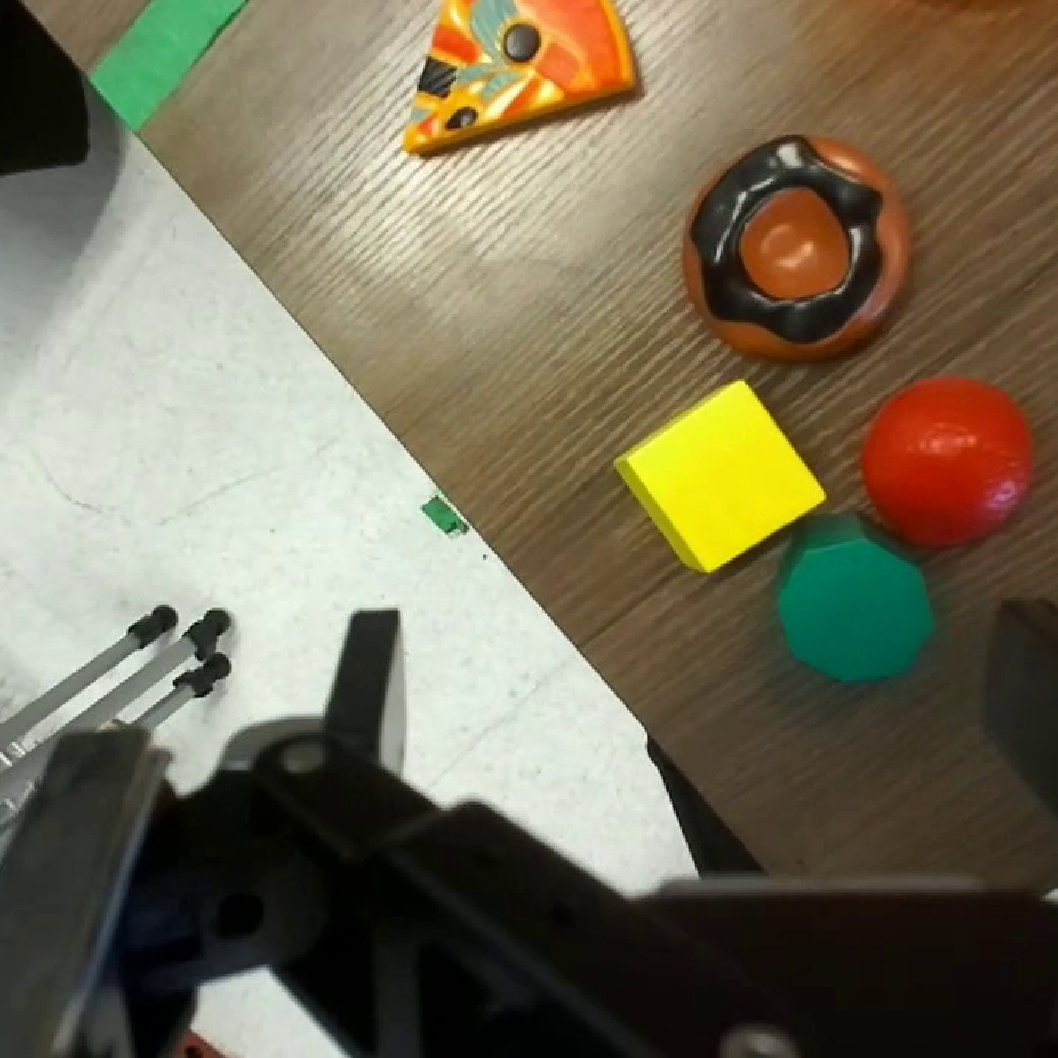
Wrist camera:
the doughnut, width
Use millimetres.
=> 58 mm.
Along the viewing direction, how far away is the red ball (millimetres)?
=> 274 mm.
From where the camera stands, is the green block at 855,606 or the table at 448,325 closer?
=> The green block.
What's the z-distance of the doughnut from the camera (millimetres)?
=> 283 mm.
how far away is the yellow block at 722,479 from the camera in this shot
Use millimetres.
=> 297 mm.
